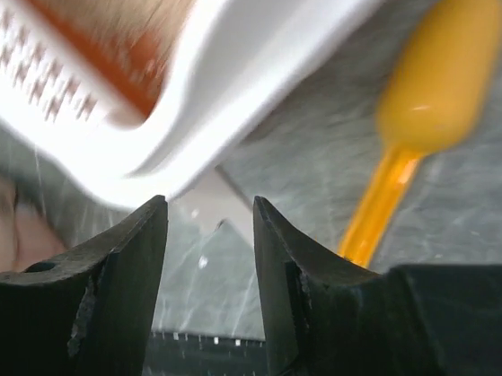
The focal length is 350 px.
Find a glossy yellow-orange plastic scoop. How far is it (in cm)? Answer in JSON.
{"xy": [433, 98], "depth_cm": 21.6}
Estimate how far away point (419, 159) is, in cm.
26.2
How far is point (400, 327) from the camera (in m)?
0.033
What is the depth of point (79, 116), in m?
0.212
